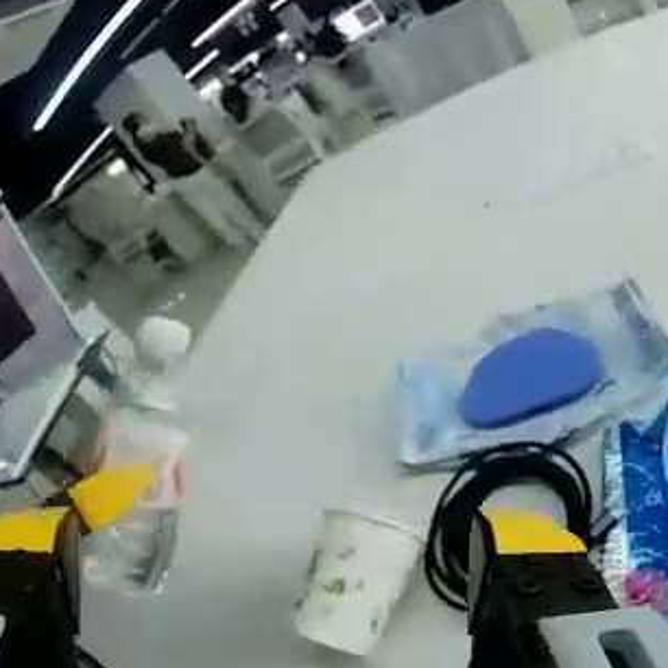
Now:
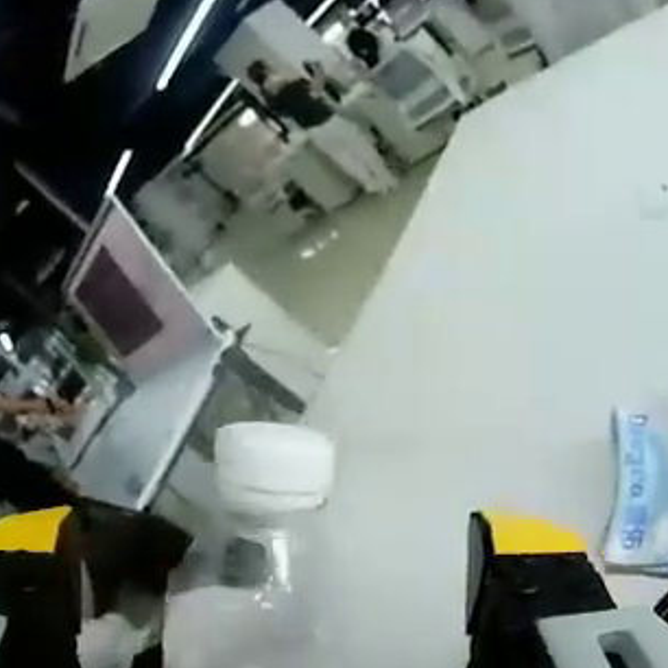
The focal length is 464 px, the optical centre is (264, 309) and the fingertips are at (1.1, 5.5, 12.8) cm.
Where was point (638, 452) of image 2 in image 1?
[420, 387]
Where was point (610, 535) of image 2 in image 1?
[400, 445]
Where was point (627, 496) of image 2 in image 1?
[414, 418]
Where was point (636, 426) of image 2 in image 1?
[418, 369]
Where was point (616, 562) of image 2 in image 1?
[408, 461]
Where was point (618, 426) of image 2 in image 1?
[404, 371]
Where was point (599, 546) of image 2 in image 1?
[396, 459]
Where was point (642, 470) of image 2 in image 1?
[425, 398]
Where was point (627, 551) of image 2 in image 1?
[418, 453]
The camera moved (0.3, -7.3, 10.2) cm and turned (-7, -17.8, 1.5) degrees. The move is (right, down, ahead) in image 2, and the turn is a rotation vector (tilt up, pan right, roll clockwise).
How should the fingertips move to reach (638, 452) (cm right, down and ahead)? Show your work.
Match in image 1: (420, 387)
Lens distortion: too large to triangulate
Estimated depth: about 20.5 cm
Right of the camera: about 23.0 cm
Down from the camera: about 8.9 cm
From the fingertips = (right, down, depth) - fingertips = (23.0, 8.9, 20.5) - (1.1, 5.5, 12.8) = (21.9, 3.4, 7.7) cm
If I closed now, would that point be between the fingertips? no
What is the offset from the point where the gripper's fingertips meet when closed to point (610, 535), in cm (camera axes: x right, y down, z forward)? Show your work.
Match in image 1: (400, 445)
Lens distortion: too large to triangulate
Estimated depth: about 18.8 cm
Right of the camera: about 20.1 cm
Down from the camera: about 13.2 cm
From the fingertips = (right, down, depth) - fingertips = (20.1, 13.2, 18.8) - (1.1, 5.5, 12.8) = (19.0, 7.7, 6.0) cm
If I closed now, would that point be between the fingertips? no
